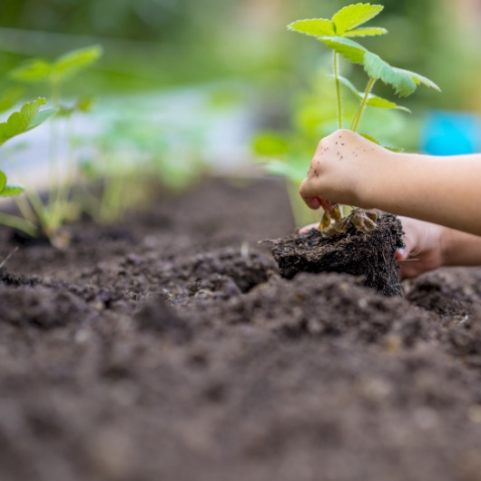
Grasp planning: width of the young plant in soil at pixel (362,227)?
Approx. 4 inches.
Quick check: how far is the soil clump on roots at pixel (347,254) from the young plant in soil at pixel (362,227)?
Approx. 1 inch.
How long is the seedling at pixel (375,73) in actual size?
Approx. 6 inches.
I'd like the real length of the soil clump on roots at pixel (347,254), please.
Approx. 4 inches.
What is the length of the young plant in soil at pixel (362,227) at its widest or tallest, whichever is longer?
Approx. 7 inches.
